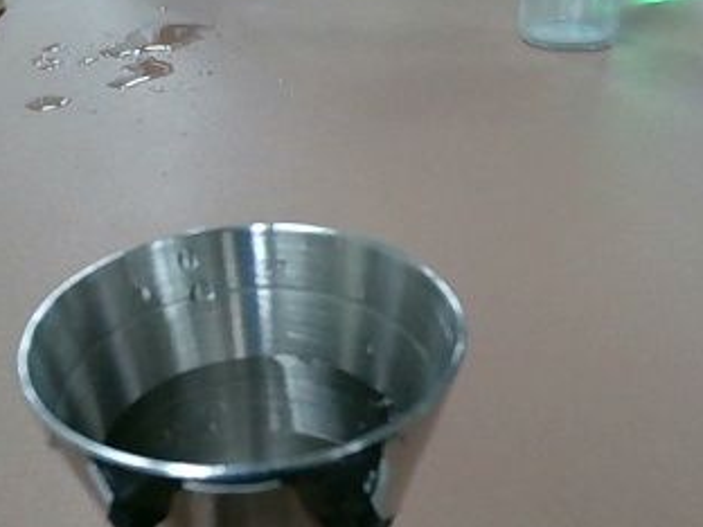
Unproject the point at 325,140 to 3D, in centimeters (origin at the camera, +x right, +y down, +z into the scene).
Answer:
(-1.4, -6.6, 47.1)

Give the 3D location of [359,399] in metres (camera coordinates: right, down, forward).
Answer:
(0.001, 0.018, 0.115)

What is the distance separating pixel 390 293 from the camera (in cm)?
11.2

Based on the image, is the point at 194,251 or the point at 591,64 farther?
the point at 591,64

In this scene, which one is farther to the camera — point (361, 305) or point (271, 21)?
point (271, 21)

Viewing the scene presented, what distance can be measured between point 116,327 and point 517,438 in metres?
0.173

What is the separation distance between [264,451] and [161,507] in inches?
1.19

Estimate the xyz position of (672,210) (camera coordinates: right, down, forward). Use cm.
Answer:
(14.3, -2.4, 39.3)

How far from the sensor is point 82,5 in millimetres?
777

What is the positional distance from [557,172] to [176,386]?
0.346m

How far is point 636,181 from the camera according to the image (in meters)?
0.422

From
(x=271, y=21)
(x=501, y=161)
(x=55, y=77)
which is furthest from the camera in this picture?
(x=271, y=21)

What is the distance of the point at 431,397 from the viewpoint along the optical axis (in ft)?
0.292

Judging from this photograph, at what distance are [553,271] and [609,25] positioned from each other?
350 mm

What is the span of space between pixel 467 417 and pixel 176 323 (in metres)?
0.166

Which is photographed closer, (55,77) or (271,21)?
(55,77)

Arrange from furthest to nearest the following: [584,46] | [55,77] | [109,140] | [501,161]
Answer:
1. [584,46]
2. [55,77]
3. [109,140]
4. [501,161]

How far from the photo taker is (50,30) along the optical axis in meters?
0.700

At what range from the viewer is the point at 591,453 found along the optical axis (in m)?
0.250

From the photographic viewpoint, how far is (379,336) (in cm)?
11.3

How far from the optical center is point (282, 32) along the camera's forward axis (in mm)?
677

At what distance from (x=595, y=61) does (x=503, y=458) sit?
416 millimetres

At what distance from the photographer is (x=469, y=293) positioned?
0.330 metres
